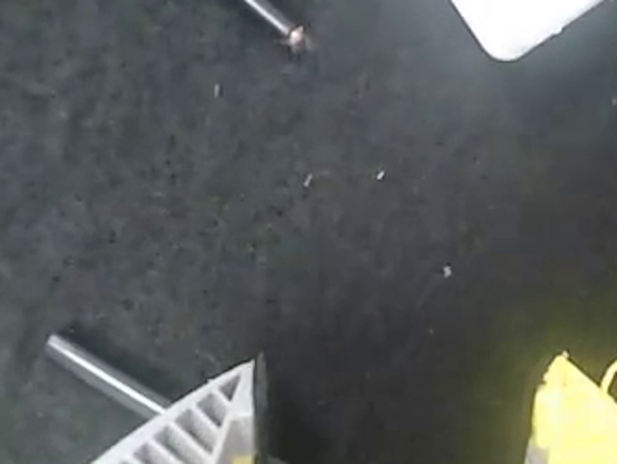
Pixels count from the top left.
**Question:** Estimate the distance between the camera and the point at (x=272, y=339).
**Answer:** 12.3 centimetres

**Question:** What distance separates the point at (x=272, y=339) from the point at (x=595, y=82)?
**Answer:** 6.1 centimetres

**Question:** Which is nearer in depth, the point at (x=337, y=281) or the point at (x=181, y=459)?
**Answer:** the point at (x=181, y=459)

**Question:** How far are the point at (x=337, y=281) and the point at (x=181, y=459) from each other?
**Answer:** 3.6 centimetres

